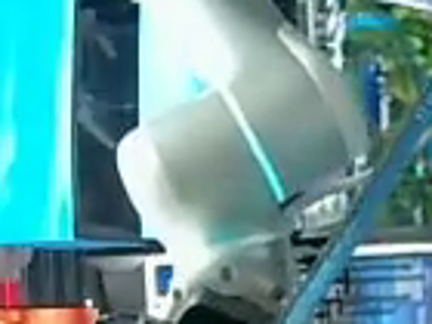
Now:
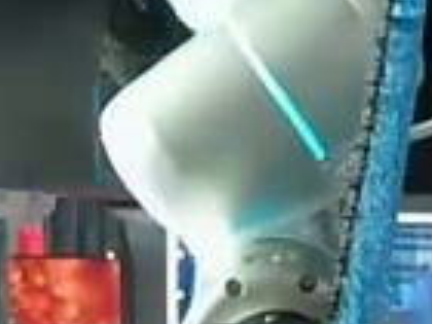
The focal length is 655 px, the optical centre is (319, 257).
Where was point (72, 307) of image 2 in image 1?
out of view
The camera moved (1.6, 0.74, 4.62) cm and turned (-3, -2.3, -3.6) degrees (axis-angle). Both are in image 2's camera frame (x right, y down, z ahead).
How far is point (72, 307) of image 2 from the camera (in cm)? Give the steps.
In image 1: out of view, so can't triangulate
Depth by eye ≈ 609.1 cm
